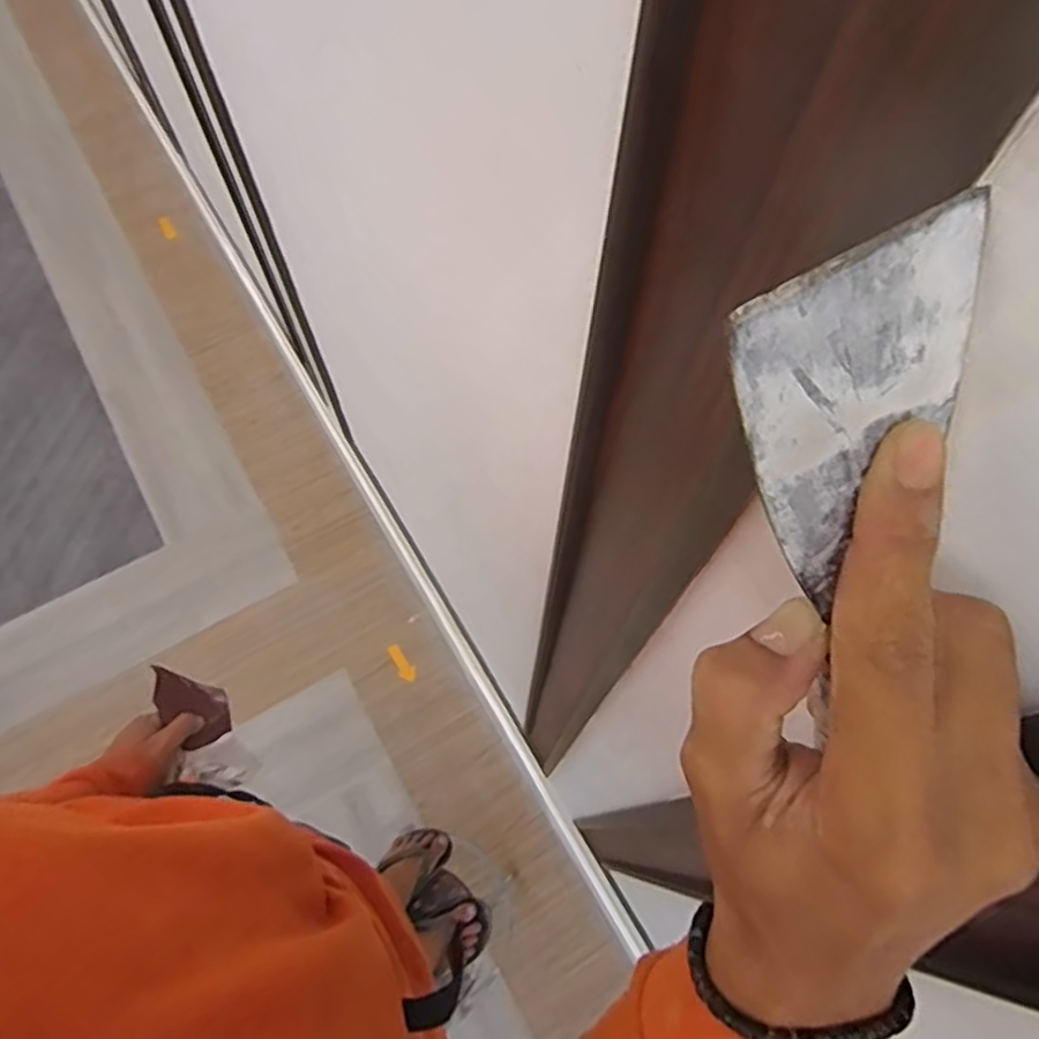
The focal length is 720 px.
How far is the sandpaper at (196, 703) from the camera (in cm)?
77.6
